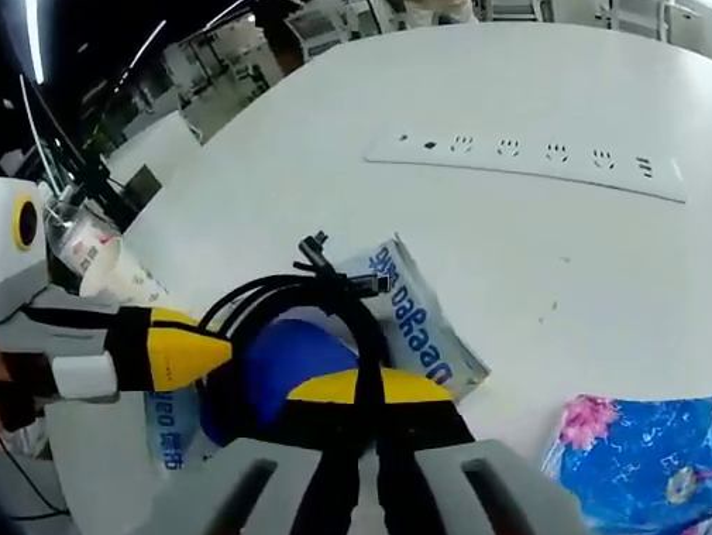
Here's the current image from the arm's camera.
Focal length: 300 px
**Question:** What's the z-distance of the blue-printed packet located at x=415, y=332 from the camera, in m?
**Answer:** 0.136

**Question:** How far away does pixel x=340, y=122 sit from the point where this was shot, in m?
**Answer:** 0.342

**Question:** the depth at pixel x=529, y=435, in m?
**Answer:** 0.103

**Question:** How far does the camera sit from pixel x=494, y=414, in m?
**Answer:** 0.116

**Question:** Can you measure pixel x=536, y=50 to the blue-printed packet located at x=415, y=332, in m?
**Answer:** 0.489

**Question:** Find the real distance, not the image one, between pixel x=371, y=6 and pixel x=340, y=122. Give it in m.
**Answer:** 3.316

